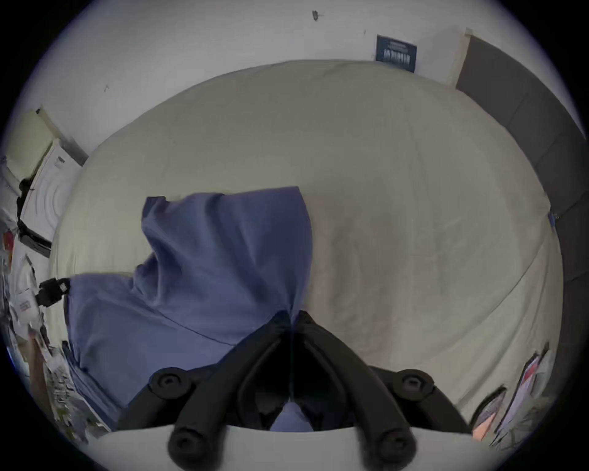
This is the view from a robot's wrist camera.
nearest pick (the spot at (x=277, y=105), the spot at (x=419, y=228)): the spot at (x=419, y=228)
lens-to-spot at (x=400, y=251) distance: 13.2 cm
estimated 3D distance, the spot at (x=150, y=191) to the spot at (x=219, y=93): 32.0 cm
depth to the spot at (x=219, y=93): 31.9 cm
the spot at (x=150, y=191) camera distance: 20.1 cm
